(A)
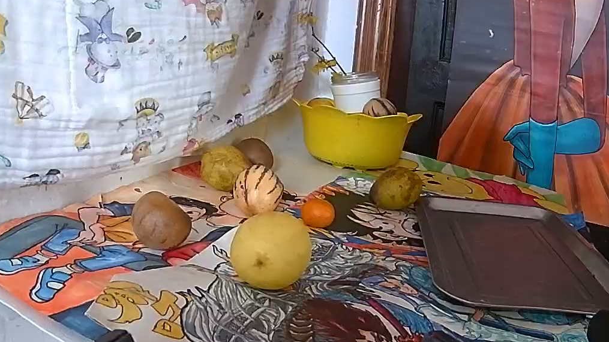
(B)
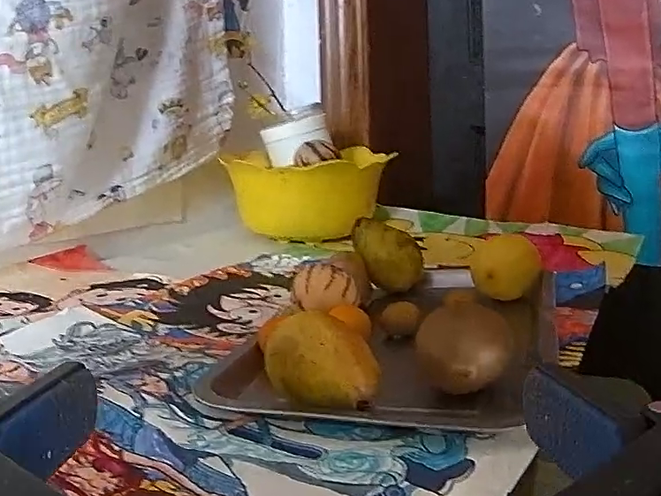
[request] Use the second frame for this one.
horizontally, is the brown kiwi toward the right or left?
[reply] Right.
